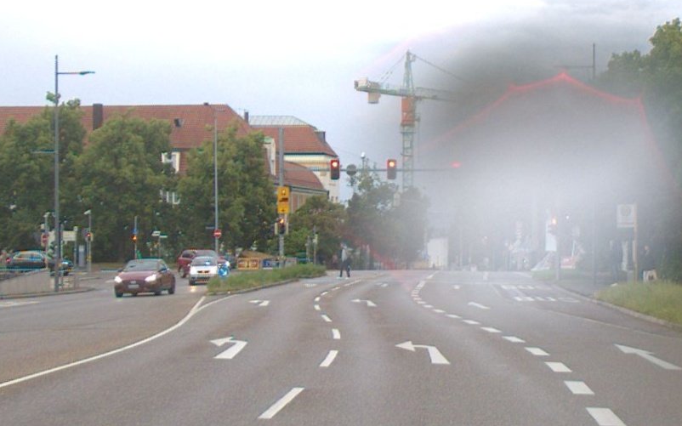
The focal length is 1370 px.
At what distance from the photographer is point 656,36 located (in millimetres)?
75066

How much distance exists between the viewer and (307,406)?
14.2 metres

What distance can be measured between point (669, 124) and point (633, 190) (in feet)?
25.4

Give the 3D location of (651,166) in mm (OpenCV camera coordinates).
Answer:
(14009, -1993, 61434)

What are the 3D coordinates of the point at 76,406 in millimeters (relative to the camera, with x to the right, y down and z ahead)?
(-2653, 1854, 13824)

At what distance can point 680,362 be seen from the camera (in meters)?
20.3

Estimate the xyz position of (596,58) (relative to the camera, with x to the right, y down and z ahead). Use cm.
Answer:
(1139, -658, 6093)

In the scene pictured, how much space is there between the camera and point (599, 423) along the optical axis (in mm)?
12919

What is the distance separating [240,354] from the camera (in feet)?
68.7

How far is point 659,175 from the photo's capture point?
6133 centimetres

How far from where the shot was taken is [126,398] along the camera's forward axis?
47.8 ft

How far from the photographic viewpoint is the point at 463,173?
244ft

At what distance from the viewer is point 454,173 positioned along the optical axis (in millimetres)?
74387
